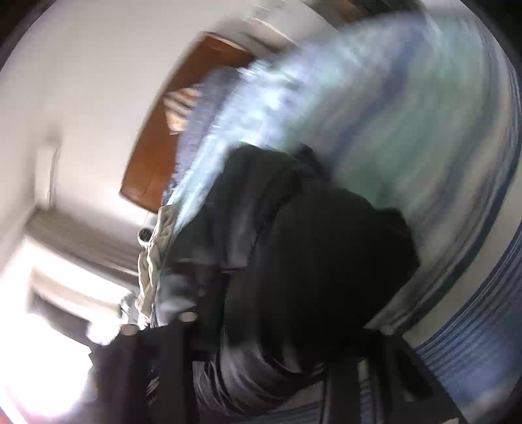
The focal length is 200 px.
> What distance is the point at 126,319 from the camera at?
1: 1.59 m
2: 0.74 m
1: 1.59 m
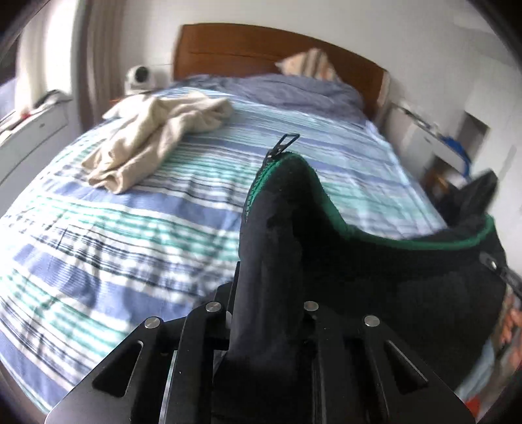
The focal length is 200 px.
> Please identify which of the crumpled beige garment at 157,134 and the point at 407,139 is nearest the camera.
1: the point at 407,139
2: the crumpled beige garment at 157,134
2: the crumpled beige garment at 157,134
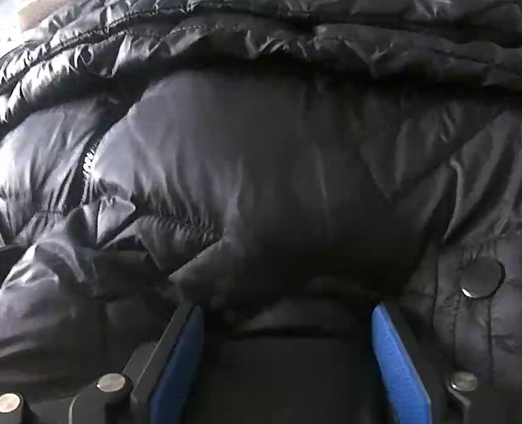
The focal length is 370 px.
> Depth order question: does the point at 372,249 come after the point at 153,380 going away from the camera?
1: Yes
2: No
1: Yes
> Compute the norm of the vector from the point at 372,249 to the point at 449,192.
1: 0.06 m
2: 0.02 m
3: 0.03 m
3: 0.03 m
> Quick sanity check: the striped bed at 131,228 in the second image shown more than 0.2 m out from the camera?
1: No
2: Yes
2: Yes
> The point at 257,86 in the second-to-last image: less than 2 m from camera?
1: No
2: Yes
2: Yes
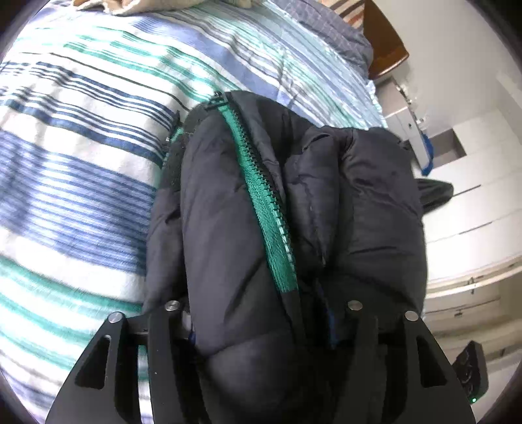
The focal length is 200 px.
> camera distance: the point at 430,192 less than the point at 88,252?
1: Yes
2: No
2: No
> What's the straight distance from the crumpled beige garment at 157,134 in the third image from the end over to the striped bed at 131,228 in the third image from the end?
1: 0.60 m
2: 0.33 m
2: 0.33 m
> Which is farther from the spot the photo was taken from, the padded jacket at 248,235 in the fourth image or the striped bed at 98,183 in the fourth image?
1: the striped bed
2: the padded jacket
1: the striped bed
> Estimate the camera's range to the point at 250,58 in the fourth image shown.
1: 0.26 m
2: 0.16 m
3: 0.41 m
1: 0.26 m
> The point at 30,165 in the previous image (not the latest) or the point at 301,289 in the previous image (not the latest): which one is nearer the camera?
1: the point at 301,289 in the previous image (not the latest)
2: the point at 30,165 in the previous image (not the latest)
1: the point at 301,289 in the previous image (not the latest)
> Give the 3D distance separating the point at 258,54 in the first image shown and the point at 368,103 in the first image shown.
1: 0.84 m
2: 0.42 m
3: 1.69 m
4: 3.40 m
3: 1.69 m
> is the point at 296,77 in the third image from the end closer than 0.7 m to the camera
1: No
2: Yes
1: No
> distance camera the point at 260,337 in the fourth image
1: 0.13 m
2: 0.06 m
2: 0.06 m
